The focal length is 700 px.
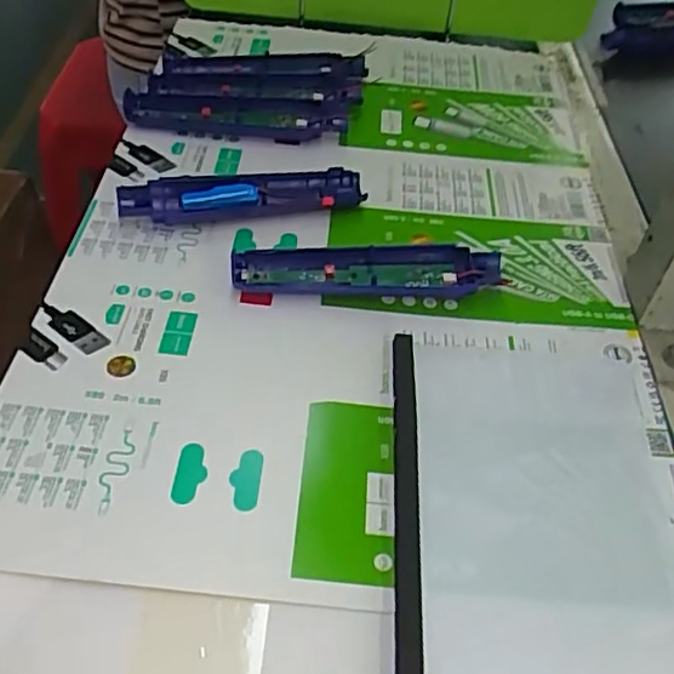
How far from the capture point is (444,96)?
0.646 meters

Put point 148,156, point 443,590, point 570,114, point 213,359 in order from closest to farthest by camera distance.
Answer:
1. point 443,590
2. point 213,359
3. point 148,156
4. point 570,114

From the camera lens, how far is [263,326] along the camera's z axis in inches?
17.03

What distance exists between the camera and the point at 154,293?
0.436 m

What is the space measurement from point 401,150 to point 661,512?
0.347 metres

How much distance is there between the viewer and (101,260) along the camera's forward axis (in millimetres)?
452

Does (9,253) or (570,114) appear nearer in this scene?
(570,114)

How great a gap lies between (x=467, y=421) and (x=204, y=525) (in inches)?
6.05

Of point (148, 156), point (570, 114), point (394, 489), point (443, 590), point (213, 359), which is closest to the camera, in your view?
point (443, 590)

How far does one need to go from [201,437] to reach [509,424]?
17.1 cm

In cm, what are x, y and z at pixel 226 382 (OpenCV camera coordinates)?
(-6.2, 2.5, 39.5)

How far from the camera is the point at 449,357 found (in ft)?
1.403

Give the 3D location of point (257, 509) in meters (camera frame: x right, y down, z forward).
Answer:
(-0.039, 0.085, 0.345)

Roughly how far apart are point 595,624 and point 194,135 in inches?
17.17

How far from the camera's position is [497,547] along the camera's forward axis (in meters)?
0.343

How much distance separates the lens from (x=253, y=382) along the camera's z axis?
39.5 centimetres

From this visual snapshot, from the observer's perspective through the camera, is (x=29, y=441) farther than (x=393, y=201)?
No

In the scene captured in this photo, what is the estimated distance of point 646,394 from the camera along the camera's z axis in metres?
0.416

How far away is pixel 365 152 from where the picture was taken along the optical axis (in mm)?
575

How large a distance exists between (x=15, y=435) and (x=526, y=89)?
1.789 feet

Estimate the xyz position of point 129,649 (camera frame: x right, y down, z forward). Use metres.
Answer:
(-0.089, 0.133, 0.300)

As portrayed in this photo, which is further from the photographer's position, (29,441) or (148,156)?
(148,156)

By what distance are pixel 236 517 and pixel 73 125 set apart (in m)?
0.924
